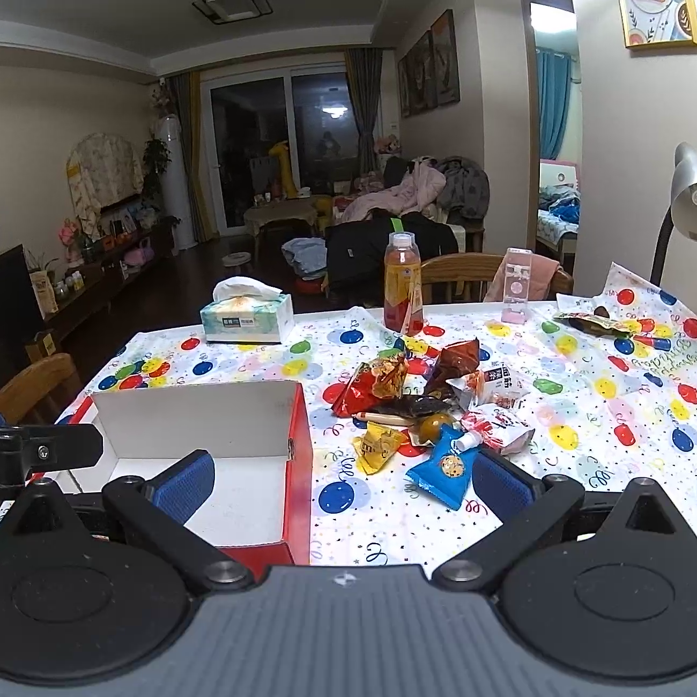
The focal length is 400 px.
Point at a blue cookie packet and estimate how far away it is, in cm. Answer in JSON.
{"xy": [444, 475], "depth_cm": 40.2}
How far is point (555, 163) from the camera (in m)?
4.263
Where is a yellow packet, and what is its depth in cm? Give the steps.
Position in the image: (382, 441)
Edges: (357, 465), (389, 428)
Apparent size = √((389 - 357)² + (465 - 428)²) = 49 px
Physical size ≈ 5.7 cm
Distance = focal length × physical size / apparent size = 400 × 5.7 / 49 = 46.5 cm
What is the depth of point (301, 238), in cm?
283.3
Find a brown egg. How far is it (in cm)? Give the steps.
Position in the image: (429, 427)
Edges: (420, 440), (445, 413)
Apparent size = √((445 - 420)² + (440 - 413)²) = 37 px
Physical size ≈ 4.4 cm
Distance = focal length × physical size / apparent size = 400 × 4.4 / 37 = 47.6 cm
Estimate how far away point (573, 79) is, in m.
3.580
